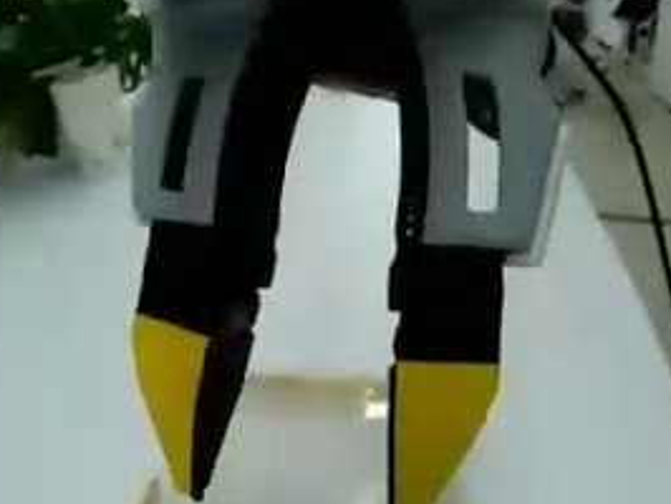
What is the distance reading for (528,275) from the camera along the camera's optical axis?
372 mm

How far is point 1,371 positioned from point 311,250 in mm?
244

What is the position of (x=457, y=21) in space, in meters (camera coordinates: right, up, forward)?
(0.025, 0.048, 0.102)

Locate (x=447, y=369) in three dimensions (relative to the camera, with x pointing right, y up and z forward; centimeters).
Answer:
(2.3, -2.3, 10.6)

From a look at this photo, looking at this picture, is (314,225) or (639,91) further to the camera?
(639,91)

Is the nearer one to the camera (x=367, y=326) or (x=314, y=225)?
(x=367, y=326)

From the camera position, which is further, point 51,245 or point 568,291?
point 51,245

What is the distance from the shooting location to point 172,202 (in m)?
0.117

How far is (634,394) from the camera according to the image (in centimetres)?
28.0

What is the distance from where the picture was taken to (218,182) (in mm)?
116

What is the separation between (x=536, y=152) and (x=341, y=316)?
0.252 m

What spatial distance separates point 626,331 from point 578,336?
0.131 ft

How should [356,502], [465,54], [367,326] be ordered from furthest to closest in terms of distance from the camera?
[367,326], [356,502], [465,54]

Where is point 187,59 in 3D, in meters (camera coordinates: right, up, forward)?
(-0.033, 0.045, 0.115)

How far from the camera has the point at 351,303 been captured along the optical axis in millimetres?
353

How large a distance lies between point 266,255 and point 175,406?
44mm

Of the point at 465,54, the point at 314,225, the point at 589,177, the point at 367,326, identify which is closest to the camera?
the point at 465,54

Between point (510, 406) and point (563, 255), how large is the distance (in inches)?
6.39

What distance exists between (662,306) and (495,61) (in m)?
1.777

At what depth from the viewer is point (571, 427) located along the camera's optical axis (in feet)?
0.868

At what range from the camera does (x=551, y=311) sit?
1.120 feet

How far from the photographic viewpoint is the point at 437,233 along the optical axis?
4.14 inches

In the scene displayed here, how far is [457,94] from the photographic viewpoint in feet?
0.342
